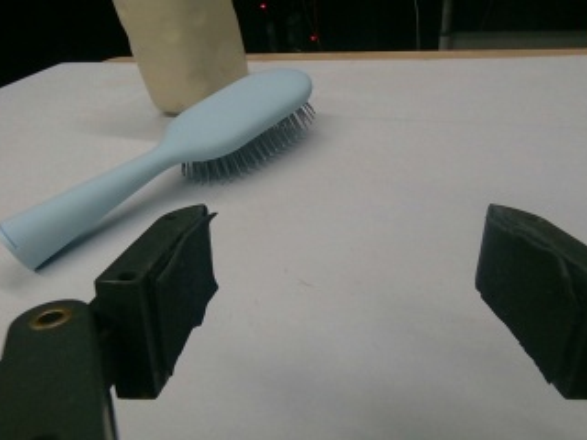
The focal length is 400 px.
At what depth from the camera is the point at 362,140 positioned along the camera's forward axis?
0.287 m

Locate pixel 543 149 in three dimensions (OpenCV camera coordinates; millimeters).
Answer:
(155, -44, 238)

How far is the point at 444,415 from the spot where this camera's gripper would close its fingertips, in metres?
0.070

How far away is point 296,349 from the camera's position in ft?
0.523

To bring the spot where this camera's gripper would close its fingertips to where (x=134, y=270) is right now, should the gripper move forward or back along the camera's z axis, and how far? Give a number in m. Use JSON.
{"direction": "back", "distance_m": 0.039}

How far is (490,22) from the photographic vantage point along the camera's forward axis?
1.366 meters

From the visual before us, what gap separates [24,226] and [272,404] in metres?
0.166

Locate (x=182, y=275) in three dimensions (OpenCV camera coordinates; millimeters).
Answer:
(-23, 12, 83)

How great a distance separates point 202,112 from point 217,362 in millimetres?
176

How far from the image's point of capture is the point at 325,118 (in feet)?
1.078

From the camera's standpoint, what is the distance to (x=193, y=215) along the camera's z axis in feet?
0.313

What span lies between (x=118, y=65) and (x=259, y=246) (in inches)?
20.46

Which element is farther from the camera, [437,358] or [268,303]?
[268,303]

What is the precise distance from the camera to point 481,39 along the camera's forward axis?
1418 millimetres

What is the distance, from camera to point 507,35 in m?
1.361

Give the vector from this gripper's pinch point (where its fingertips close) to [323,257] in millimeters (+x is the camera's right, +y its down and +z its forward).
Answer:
(1, 12, 86)

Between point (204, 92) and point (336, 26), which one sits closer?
point (204, 92)

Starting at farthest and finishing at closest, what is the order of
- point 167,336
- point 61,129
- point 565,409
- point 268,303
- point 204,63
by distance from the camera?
point 61,129, point 204,63, point 268,303, point 565,409, point 167,336

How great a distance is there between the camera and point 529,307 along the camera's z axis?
0.079 m

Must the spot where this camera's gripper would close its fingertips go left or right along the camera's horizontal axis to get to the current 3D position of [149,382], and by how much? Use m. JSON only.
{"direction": "left", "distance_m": 0.040}

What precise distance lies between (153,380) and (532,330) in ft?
0.244

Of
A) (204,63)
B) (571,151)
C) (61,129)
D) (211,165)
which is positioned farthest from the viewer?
(61,129)

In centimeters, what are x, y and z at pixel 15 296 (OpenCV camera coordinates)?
(-14.6, 4.0, 21.5)

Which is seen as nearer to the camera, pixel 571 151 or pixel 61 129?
pixel 571 151

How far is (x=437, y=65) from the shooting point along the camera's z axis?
1.271 ft

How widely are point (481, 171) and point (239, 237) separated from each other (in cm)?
14.7

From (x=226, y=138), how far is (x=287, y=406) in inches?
6.48
